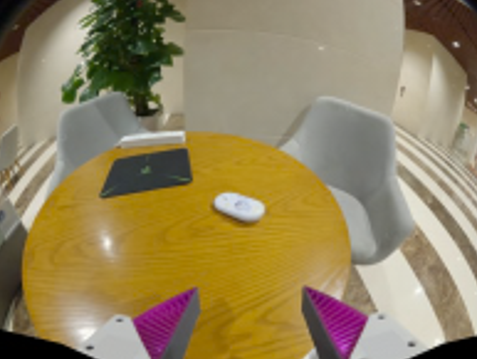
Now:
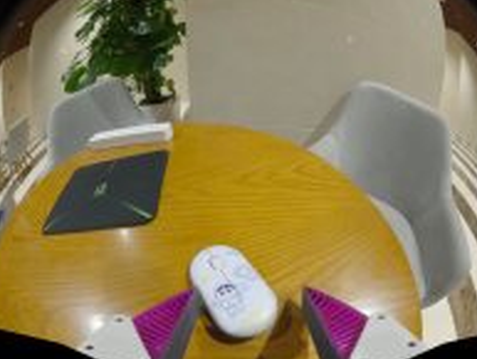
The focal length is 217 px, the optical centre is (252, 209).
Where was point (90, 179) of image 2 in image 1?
[132, 165]
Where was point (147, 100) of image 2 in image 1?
[136, 112]
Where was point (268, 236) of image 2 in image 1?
[255, 186]
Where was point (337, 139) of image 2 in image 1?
[298, 143]
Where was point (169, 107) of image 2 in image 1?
[156, 119]
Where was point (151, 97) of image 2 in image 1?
[141, 110]
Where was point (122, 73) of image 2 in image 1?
[120, 87]
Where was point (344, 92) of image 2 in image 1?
[305, 106]
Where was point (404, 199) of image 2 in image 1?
[356, 185]
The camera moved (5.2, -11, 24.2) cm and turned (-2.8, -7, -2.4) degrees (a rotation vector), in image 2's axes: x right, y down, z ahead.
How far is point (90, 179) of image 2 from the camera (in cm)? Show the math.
In image 1: (132, 165)
Lens distortion: too large to triangulate
Estimated depth ≈ 33.8 cm
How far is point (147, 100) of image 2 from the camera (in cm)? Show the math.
In image 1: (136, 112)
Lens distortion: too large to triangulate
Estimated depth ≈ 149.5 cm
